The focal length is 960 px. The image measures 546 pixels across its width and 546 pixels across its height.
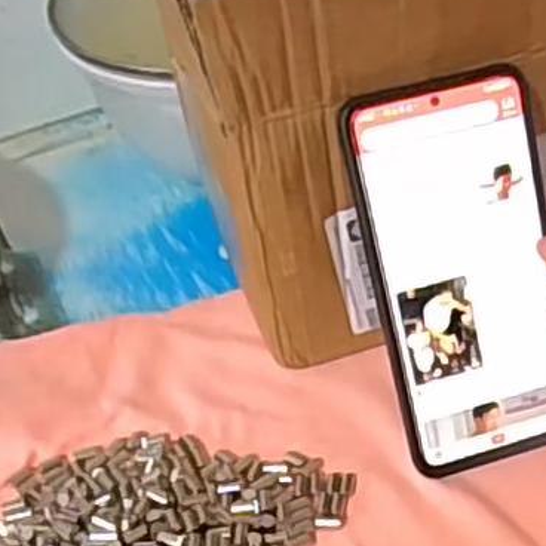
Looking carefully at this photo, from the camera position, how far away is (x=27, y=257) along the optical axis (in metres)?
0.587

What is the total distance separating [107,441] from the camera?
45.9 cm

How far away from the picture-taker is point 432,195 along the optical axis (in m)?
0.385

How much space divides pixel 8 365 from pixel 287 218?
0.177m

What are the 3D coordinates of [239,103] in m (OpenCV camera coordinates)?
(-0.011, -0.062, 0.369)

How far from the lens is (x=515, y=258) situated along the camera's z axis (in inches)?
15.50

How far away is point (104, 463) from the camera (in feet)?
1.454

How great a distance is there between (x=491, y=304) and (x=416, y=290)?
0.111 feet

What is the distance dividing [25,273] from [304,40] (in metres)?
0.278

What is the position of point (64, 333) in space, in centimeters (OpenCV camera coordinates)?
(-10.6, 3.2, 51.3)

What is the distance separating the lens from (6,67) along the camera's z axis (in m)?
0.667

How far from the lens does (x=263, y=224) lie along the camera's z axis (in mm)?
408

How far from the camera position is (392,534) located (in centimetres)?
39.3

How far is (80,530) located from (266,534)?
7.7 cm

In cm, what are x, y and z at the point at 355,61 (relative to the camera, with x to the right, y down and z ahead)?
(3.1, -7.8, 36.9)

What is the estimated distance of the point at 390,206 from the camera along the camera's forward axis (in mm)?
383

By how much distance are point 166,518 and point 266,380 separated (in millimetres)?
94
